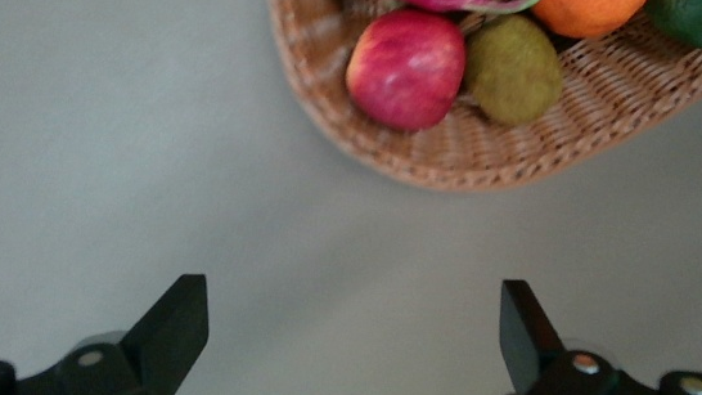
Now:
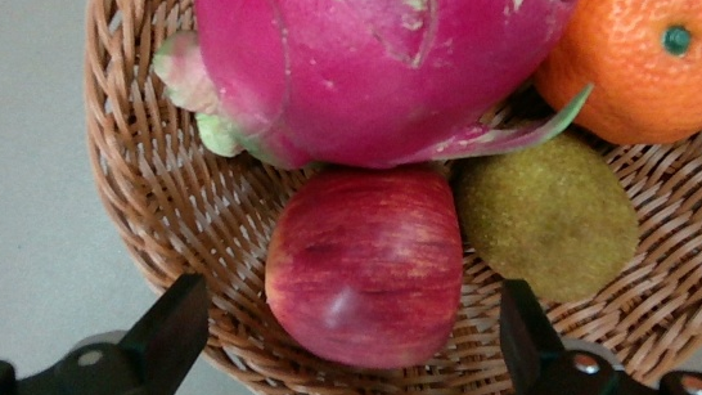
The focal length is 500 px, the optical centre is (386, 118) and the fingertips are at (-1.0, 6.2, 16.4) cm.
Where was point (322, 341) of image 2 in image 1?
[379, 96]
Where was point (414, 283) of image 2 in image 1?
[438, 70]
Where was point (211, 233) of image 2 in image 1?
[321, 37]
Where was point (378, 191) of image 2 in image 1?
[428, 22]
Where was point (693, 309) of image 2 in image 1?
[579, 137]
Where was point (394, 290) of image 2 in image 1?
[427, 71]
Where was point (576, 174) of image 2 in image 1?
[534, 44]
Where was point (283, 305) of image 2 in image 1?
[362, 72]
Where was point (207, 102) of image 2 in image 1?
out of view
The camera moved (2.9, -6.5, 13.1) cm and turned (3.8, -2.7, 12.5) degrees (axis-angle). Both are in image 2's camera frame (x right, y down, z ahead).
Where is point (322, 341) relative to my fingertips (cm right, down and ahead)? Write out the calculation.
Same point in image 1: (379, 96)
Lens distortion: small
Without the rotation = (379, 96) rotated by (-3.8, 2.7, -12.5) degrees = (401, 128)
Shift in y = 128 − 341 = -213 px
Pixels from centre = 128 − 118 = 10 px
Depth = (focal length × move down − pixels from centre × move ahead) / shift = (500 × (-6.5) − 10 × 13.1) / (-213) = (-3250 − 131) / (-213) = -3381 / (-213) = 15.9 cm
Right of the camera = (x − centre x) × depth / focal length = (322 − 386) × 15.9 / 500 = -2.0 cm
Down from the camera = (y − centre y) × depth / focal length = (341 − 118) × 15.9 / 500 = 7.1 cm
From the fingertips = (right, down, depth) − fingertips = (-2.0, 7.1, 15.9) − (-1.0, 6.2, 16.4) = (-1.0, 0.9, -0.5) cm
Would closing now pinch that exact spot? yes
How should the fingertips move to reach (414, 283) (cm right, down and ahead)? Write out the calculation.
Same point in image 1: (438, 70)
Lens distortion: small
Without the rotation = (438, 70) rotated by (-3.8, 2.7, -12.5) degrees = (453, 90)
Shift in y = 90 − 283 = -193 px
Pixels from centre = 90 − 118 = -28 px
Depth = (focal length × move down − pixels from centre × move ahead) / shift = (500 × (-6.5) − (-28) × 13.1) / (-193) = (-3250 − (-366.8)) / (-193) = -2883.2 / (-193) = 14.9 cm
Right of the camera = (x − centre x) × depth / focal length = (414 − 386) × 14.9 / 500 = 0.8 cm
Down from the camera = (y − centre y) × depth / focal length = (283 − 118) × 14.9 / 500 = 4.9 cm
From the fingertips = (right, down, depth) − fingertips = (0.8, 4.9, 14.9) − (-1.0, 6.2, 16.4) = (1.8, -1.3, -1.5) cm
Would closing now pinch that exact spot? maybe
